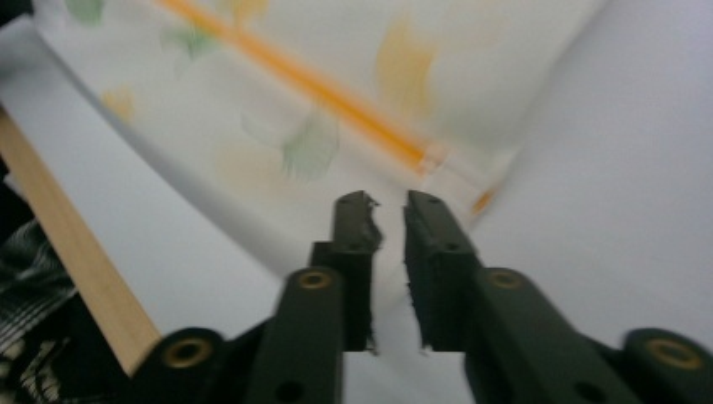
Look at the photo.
Identify the one closer to the camera: pixel (x=355, y=386) or pixel (x=633, y=26). Answer in a sentence.
Pretty sure it's pixel (x=355, y=386).
Identify the one closer to the camera: pixel (x=658, y=159) or pixel (x=643, y=27). Answer in a sentence.
Pretty sure it's pixel (x=658, y=159).
Measure how far pixel (x=355, y=386) and pixel (x=633, y=26) are from each other. Answer in a sentence.
My estimate is 0.261 m.
Give the 3D distance separating pixel (x=658, y=159) and pixel (x=165, y=239). Tell me briefly.
Just about 0.269 m.
What depth does the camera see pixel (x=654, y=81) at? Tell me briefly.
Depth: 0.199 m.
Find the depth of pixel (x=165, y=239). Tell me briefly.
Maybe 0.219 m.
What's the length of the vector from pixel (x=654, y=81) to pixel (x=643, y=27)? Tell me briefly.
Approximately 0.045 m.
How much distance separates the camera from pixel (x=269, y=207)? Tell me briefly.
Around 0.199 m.
